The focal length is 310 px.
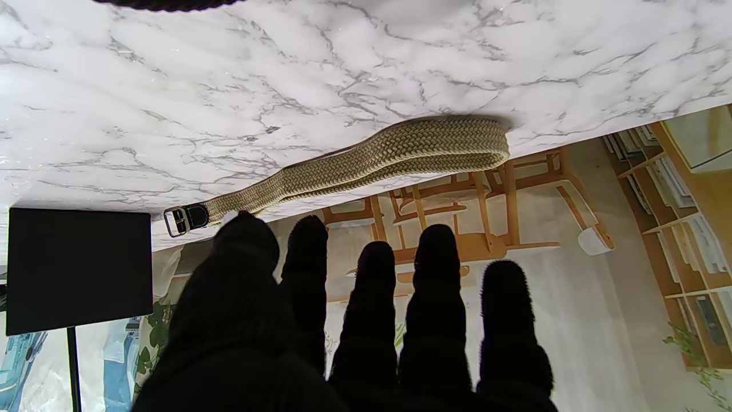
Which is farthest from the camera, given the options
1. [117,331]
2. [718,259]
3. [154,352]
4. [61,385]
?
[61,385]

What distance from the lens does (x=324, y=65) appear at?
0.607 feet

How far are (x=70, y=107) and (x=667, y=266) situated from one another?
78.8 centimetres

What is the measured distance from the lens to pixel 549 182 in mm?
604

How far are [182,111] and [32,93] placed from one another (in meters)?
0.076

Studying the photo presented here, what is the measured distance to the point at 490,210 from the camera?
0.628 metres

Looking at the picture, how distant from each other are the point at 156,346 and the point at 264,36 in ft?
3.603

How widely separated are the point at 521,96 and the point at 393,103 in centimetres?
10.6

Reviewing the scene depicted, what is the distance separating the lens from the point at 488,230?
24.49 inches

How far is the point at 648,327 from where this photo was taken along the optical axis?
0.506 meters

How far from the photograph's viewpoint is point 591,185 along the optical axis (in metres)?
0.586

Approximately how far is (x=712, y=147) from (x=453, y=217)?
48.7 cm

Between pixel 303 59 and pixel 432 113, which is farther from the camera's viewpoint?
pixel 432 113

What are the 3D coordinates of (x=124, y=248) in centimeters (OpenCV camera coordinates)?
(-32.4, 4.1, 42.8)

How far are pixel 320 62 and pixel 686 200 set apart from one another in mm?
709

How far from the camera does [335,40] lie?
0.166 m

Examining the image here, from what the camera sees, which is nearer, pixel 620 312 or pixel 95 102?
pixel 95 102

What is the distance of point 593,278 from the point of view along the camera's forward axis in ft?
1.794

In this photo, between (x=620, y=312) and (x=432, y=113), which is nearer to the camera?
(x=432, y=113)

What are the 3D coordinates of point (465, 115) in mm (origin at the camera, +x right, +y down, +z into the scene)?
(93, -91, 274)

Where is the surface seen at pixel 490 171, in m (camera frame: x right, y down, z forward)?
(0.268, -0.096, 0.635)

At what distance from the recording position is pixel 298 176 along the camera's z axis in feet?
1.095

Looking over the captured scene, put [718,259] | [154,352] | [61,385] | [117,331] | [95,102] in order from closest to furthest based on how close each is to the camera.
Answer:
[95,102], [718,259], [154,352], [117,331], [61,385]
